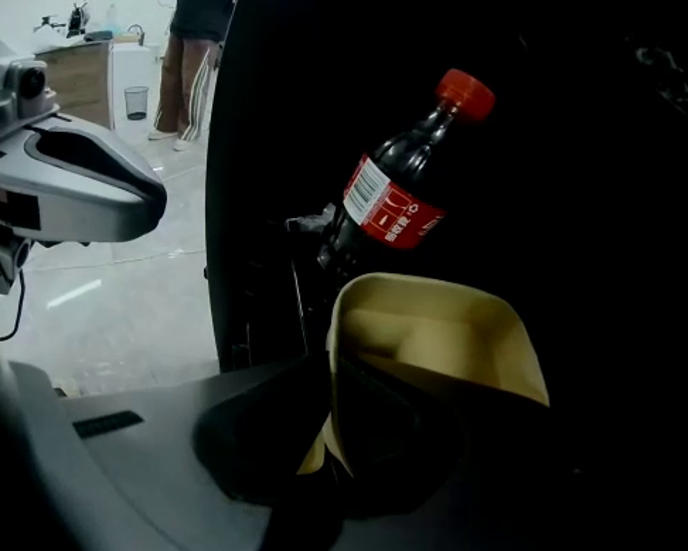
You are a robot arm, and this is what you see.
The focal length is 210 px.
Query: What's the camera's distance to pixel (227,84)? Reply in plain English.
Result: 9.0 cm.
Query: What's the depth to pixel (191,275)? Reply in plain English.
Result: Approximately 74.3 cm.
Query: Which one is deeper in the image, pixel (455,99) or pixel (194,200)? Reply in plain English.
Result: Pixel (194,200) sits farther back.
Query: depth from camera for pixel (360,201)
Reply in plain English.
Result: It's roughly 10.9 cm from the lens.
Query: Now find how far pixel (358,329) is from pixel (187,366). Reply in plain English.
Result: Best guess: 72.2 cm.
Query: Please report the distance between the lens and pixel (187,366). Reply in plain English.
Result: Roughly 57.3 cm.
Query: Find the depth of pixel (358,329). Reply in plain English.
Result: The camera is 13.5 cm from pixel (358,329).
